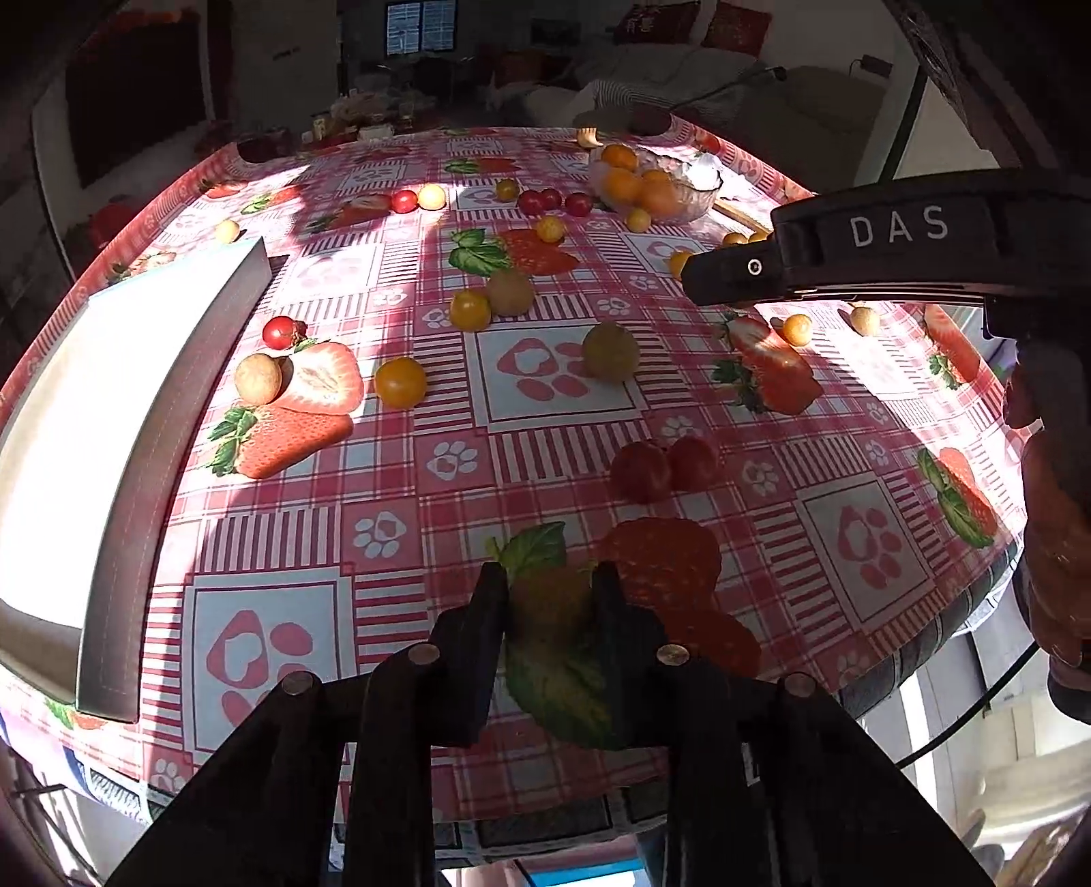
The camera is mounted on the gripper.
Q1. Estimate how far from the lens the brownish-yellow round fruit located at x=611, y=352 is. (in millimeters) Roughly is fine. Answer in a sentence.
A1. The brownish-yellow round fruit located at x=611, y=352 sits about 174 millimetres away.

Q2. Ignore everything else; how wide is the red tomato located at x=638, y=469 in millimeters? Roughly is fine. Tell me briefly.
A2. 21 millimetres wide.

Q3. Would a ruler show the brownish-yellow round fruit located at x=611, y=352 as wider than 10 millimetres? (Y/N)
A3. Y

